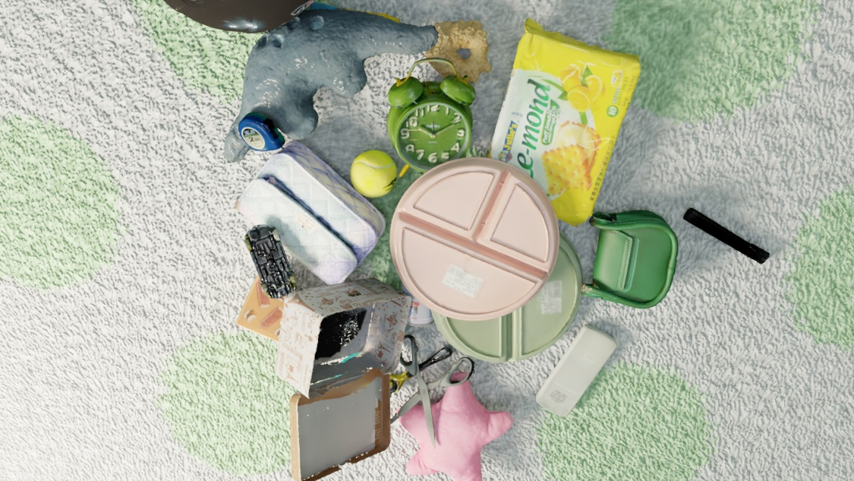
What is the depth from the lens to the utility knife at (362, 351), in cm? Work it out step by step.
Edge pixels: (315, 353), (401, 353)
True span parallel to the image plane ≈ 13.4 cm
Span in pixels = 401 − 315 = 86 px
Focal length ≈ 700 px
Distance = focal length × true span ÷ span in pixels = 700 × 13.4 ÷ 86 = 109.1 cm
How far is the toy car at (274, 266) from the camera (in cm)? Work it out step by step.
Edge pixels: (257, 225), (283, 297)
True span parallel to the image plane ≈ 10.5 cm
Span in pixels = √((283 − 257)² + (297 − 225)²) = 77 px
Distance = focal length × true span ÷ span in pixels = 700 × 10.5 ÷ 77 = 95.5 cm
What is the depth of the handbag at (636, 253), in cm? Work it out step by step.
Edge pixels: (634, 210), (634, 307)
True span parallel to the image plane ≈ 13.6 cm
Span in pixels = 307 − 210 = 97 px
Distance = focal length × true span ÷ span in pixels = 700 × 13.6 ÷ 97 = 98.1 cm
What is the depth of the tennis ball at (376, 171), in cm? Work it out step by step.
Edge pixels: (349, 174), (397, 174)
True span parallel to the image plane ≈ 6.7 cm
Span in pixels = 397 − 349 = 48 px
Distance = focal length × true span ÷ span in pixels = 700 × 6.7 ÷ 48 = 97.7 cm
